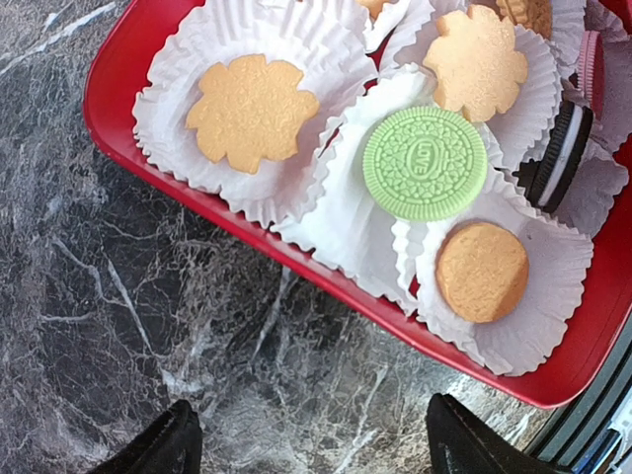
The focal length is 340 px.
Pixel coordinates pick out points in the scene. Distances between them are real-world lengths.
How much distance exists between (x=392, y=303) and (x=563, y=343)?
0.08 m

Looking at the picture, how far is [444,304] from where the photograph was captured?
0.13 meters

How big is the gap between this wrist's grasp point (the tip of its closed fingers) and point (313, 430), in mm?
64

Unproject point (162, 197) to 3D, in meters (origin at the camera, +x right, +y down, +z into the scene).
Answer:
(-0.059, -0.017, 0.128)

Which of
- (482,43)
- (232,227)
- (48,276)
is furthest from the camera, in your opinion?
(48,276)

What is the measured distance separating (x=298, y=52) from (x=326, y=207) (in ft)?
0.19

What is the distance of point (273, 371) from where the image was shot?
140mm

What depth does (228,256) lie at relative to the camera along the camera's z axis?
133 mm

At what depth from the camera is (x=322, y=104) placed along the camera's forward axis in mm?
112

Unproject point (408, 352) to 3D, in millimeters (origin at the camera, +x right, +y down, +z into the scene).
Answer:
(45, 51, 141)

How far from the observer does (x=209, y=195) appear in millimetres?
100

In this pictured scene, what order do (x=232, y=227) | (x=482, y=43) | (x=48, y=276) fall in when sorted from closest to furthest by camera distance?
(x=232, y=227), (x=482, y=43), (x=48, y=276)

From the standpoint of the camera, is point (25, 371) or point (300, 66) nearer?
point (300, 66)

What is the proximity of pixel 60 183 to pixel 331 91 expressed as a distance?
0.12 m

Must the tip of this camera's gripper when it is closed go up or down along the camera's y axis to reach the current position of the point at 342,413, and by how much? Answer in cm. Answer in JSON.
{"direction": "down", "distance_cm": 2.8}

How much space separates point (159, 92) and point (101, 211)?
2.40 inches

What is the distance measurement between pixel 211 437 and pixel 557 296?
6.76 inches

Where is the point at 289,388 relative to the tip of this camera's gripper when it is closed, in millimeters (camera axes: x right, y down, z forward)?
(-10, 13, 49)

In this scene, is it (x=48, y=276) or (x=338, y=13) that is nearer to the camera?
(x=338, y=13)

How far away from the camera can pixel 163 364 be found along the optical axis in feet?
0.45

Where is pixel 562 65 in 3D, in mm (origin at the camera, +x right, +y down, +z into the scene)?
(109, -74, 103)

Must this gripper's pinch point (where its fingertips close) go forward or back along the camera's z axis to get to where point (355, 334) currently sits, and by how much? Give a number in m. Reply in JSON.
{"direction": "forward", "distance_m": 0.046}

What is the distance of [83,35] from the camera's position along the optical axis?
116 mm

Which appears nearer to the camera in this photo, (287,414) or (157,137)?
(157,137)

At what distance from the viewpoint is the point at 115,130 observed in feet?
0.27

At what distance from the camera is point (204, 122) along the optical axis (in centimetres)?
10.8

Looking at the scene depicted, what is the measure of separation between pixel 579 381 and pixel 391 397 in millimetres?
85
